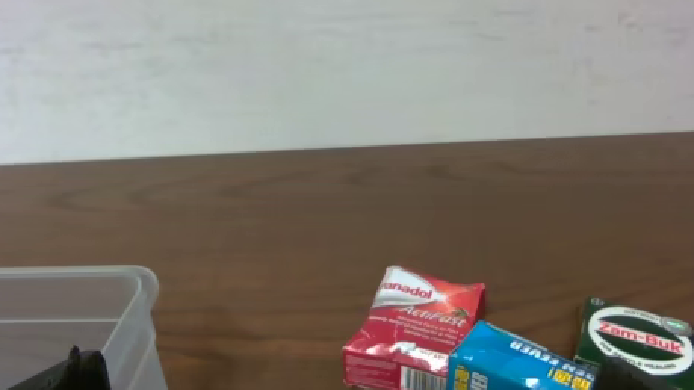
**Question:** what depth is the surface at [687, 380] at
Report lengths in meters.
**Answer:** 0.257 meters

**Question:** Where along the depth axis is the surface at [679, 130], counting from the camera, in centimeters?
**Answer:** 61.6 centimeters

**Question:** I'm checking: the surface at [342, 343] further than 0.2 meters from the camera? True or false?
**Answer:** True

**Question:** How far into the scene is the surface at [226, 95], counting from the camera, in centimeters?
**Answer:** 58.7 centimeters

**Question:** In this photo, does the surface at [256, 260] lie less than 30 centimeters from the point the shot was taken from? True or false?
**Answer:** False

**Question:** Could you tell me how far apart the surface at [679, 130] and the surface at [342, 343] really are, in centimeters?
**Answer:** 54.2 centimeters

